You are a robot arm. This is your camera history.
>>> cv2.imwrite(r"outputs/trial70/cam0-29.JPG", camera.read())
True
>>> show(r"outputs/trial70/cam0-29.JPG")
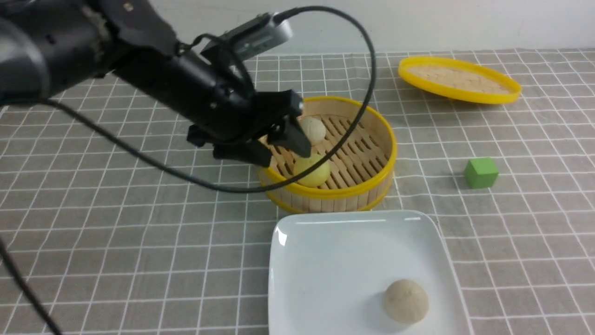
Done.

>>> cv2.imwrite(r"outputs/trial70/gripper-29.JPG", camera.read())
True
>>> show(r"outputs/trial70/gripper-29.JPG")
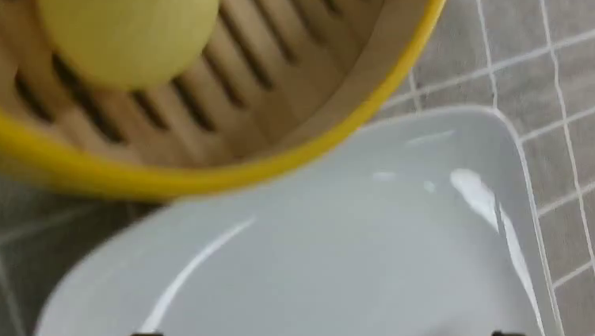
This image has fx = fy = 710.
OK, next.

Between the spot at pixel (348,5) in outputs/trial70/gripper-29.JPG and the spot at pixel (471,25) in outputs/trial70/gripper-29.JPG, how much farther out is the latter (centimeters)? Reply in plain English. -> Something like 9.6 cm.
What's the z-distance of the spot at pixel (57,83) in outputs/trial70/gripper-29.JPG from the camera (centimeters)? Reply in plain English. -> The camera is 22.6 cm from the spot at pixel (57,83) in outputs/trial70/gripper-29.JPG.
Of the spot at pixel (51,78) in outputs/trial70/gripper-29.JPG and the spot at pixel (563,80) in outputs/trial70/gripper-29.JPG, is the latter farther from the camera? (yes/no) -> yes
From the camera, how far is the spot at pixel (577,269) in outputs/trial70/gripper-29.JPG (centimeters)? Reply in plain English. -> Around 41.3 cm.
